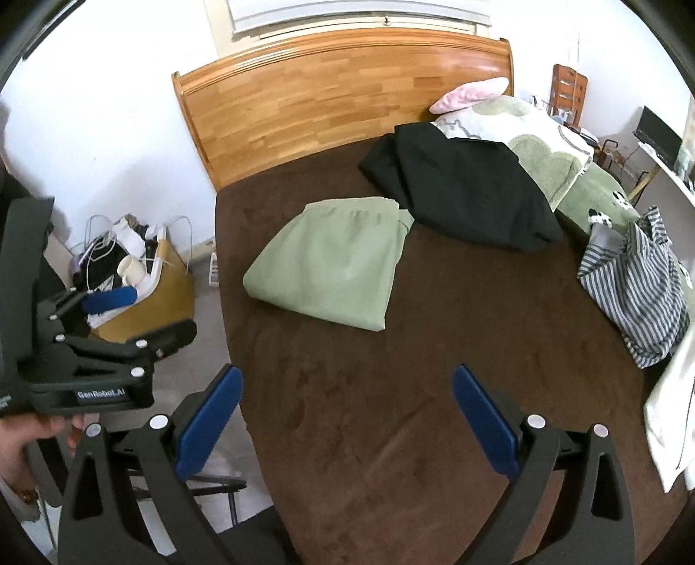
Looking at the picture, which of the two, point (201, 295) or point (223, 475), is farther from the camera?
point (201, 295)

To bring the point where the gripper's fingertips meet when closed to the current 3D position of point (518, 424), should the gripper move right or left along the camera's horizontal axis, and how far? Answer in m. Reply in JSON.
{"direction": "right", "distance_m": 0.059}

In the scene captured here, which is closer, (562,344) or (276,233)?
(562,344)

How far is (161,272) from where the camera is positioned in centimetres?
83.0

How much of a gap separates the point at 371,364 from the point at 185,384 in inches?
33.72

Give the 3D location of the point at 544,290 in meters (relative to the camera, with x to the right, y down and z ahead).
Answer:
(0.474, 0.006, 0.508)

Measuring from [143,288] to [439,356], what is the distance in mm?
954

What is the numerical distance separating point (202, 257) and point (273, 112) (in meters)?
0.783

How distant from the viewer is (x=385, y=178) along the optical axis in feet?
2.333

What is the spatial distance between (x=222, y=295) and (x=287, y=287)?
18.7cm

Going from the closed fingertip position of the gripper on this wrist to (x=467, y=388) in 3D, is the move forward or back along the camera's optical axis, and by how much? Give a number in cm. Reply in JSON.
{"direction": "back", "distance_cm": 2.5}

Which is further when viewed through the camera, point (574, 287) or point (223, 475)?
point (223, 475)

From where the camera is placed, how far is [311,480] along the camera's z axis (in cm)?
35.5

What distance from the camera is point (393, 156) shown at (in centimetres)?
72.9

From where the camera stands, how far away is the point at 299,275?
0.522m

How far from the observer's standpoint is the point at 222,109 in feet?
2.150

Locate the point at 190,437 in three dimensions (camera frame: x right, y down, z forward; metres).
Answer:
(-0.052, 0.050, 0.068)

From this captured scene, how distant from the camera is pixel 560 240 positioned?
1.893ft

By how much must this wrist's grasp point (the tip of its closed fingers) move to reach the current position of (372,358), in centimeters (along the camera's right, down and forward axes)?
(4.9, 9.1, 34.5)

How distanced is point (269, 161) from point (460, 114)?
700mm

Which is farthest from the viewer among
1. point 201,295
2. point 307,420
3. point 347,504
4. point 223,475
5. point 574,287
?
point 201,295

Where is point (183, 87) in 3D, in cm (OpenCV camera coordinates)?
(-51.2, -63.4, 54.1)

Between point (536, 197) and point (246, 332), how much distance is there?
30.78 inches

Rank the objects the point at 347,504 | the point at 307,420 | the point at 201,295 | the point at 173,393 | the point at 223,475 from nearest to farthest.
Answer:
the point at 347,504 < the point at 307,420 < the point at 223,475 < the point at 173,393 < the point at 201,295

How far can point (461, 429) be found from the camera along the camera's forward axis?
0.383 m

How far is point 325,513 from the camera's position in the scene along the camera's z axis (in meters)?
0.319

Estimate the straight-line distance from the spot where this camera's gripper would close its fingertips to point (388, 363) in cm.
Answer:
36.0
